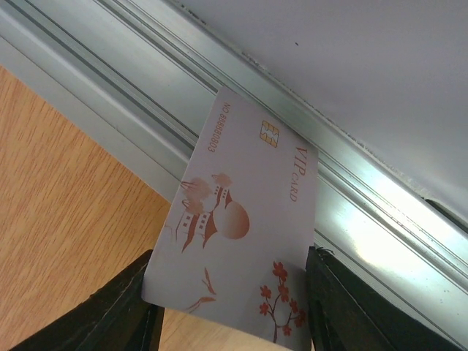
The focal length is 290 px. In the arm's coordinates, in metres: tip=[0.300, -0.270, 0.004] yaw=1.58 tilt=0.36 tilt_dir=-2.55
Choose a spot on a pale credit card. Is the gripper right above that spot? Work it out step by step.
Pale credit card: pixel (227, 266)
Going straight down, the gripper lands at: (233, 275)
Gap right in the picture ≈ 0.001 m
Gap up in the picture ≈ 0.011 m
Picture right, in the arm's axes = (cos(yaw), sin(yaw)) = (cos(1.58), sin(1.58)) = (-0.009, 1.000)
Picture up, in the arm's axes = (-sin(yaw), cos(yaw)) = (-1.000, -0.009)
Move = gap right · picture right + gap up · picture up = 0.001 · (-0.009, 1.000) + 0.011 · (-1.000, -0.009) = (-0.011, 0.001) m
Target = tip + move = (0.300, -0.270) + (-0.011, 0.001) = (0.289, -0.269) m
Distance to move = √((-0.011)² + 0.001²) = 0.011 m
Lined up (within 0.02 m)? 0.011 < 0.02, so yes
